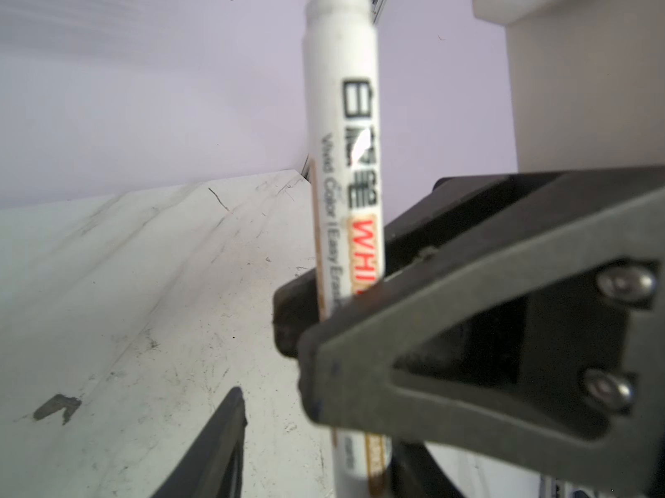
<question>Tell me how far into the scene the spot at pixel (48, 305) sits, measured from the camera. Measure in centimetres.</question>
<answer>28.4</answer>
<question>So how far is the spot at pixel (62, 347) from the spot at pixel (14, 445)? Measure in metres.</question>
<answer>0.081</answer>
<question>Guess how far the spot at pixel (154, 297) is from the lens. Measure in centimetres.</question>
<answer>34.4</answer>
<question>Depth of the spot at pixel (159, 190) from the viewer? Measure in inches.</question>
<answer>18.7</answer>
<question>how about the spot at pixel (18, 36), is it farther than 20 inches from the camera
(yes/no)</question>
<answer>no</answer>
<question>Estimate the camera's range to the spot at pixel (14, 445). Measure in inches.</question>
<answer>8.3</answer>
